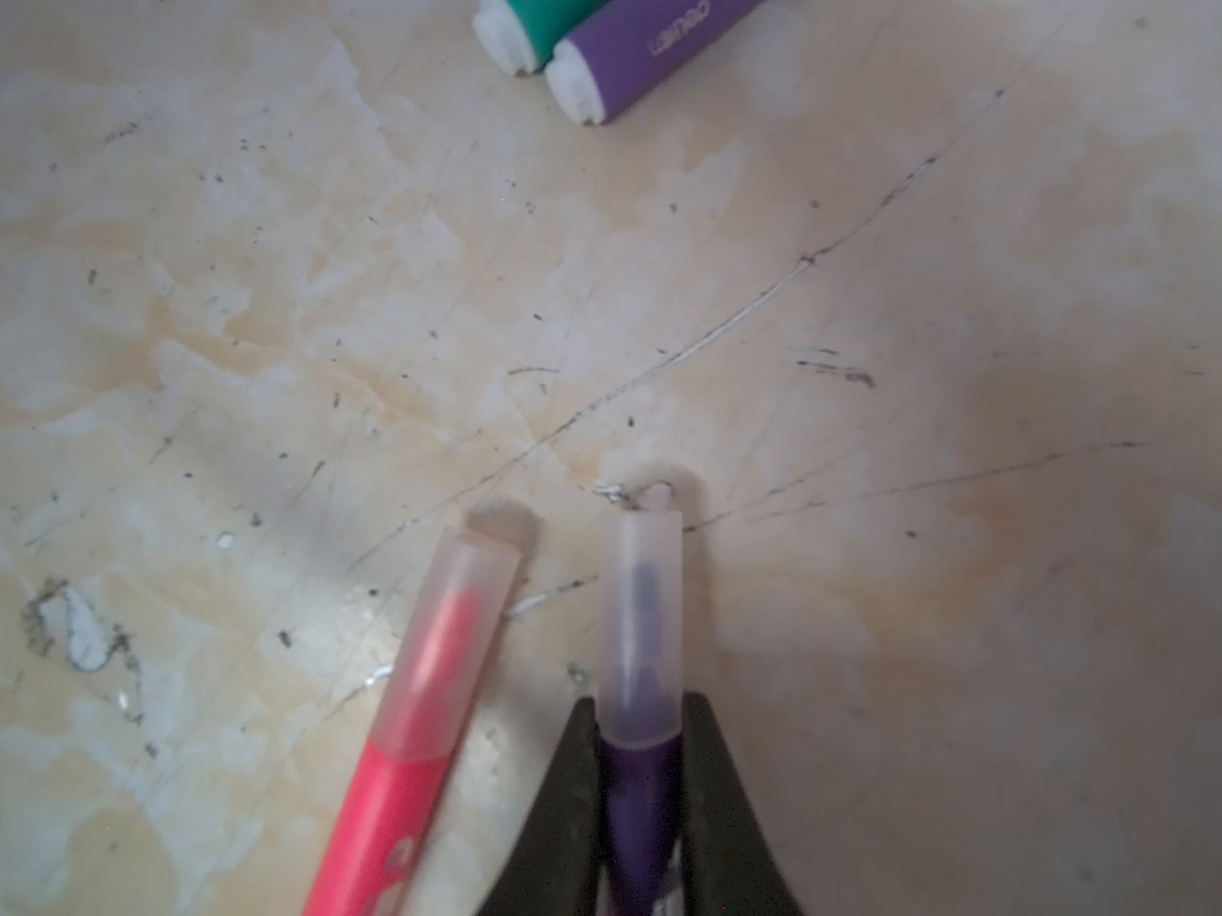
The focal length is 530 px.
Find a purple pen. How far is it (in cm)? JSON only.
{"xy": [638, 806], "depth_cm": 8.1}
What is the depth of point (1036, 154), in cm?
11.4
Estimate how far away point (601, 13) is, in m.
0.107
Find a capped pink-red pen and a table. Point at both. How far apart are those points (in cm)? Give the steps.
Capped pink-red pen: pixel (402, 746), depth ≈ 9.2 cm
Table: pixel (1028, 378), depth ≈ 10.9 cm
Offset across the image ≈ 13.6 cm
Depth offset = 10.9 − 9.2 = 1.7 cm
Straight-line distance = √(offset across the image² + depth offset²) = √(13.6² + 1.7²) = 13.7 cm
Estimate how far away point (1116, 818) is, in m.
0.101
